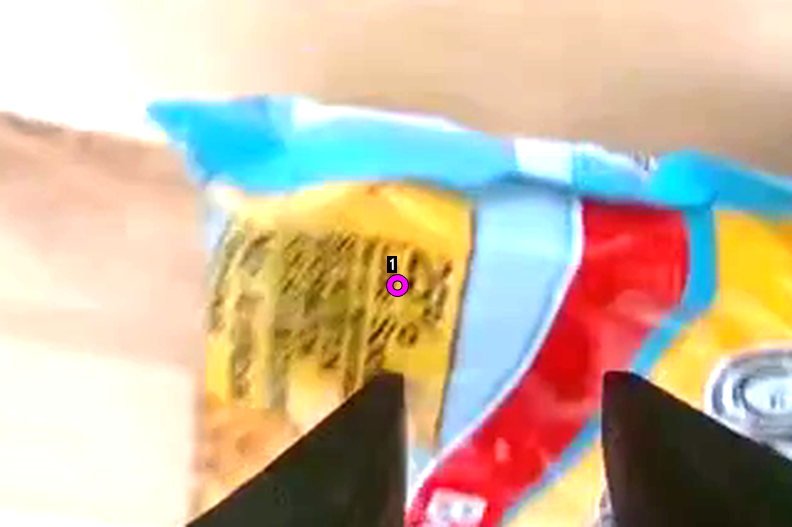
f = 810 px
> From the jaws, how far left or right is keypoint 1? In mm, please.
16 to the left
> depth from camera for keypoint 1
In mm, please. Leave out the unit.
107
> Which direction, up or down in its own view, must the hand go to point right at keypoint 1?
up
